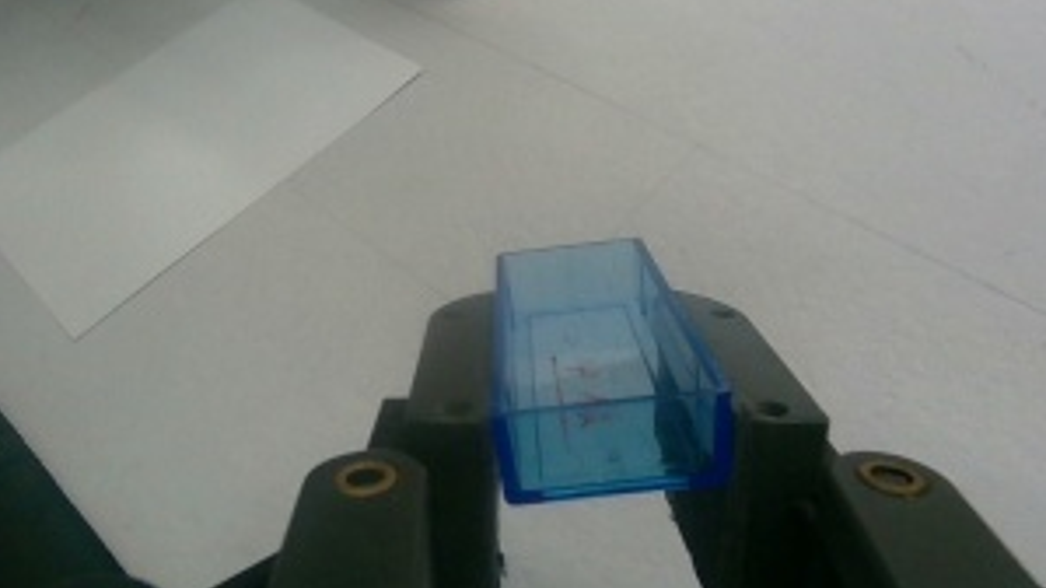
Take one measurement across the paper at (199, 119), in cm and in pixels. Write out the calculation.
Actual size ≈ 14.5 cm
Endpoints: (11, 263), (328, 21)
Size in pixels = √((328 − 11)² + (263 − 21)²) = 399 px
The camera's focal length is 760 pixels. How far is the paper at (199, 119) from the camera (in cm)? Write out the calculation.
Distance = focal length × actual size ÷ size in pixels = 760 × 14.5 ÷ 399 = 27.6 cm
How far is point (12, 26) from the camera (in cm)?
32.9
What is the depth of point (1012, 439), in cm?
17.8
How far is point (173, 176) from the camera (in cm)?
26.5
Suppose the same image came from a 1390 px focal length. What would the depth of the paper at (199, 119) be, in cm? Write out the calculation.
Distance = focal length × actual size ÷ size in pixels = 1390 × 14.5 ÷ 399 = 50.5 cm
